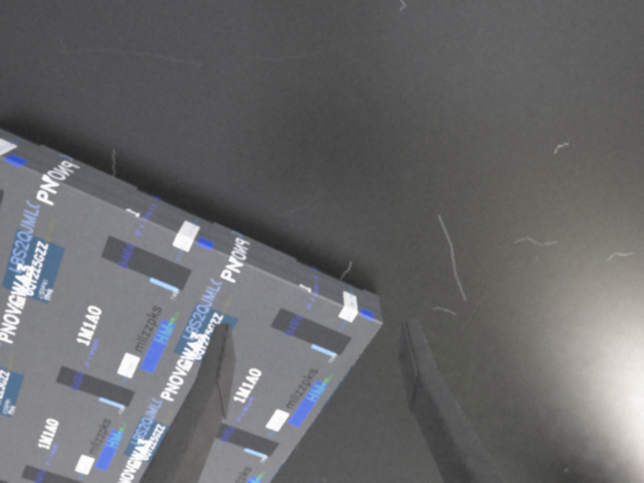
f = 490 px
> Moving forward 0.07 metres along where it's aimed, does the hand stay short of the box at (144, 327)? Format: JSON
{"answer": false}
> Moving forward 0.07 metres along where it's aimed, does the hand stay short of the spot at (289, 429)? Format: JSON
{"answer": false}
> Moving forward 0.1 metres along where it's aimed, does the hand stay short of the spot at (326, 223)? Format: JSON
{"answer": false}
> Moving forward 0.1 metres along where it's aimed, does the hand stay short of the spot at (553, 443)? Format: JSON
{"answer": false}
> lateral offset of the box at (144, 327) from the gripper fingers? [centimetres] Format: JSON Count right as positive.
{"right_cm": -7.6}
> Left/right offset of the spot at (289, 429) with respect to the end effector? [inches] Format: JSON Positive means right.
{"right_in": -0.5}
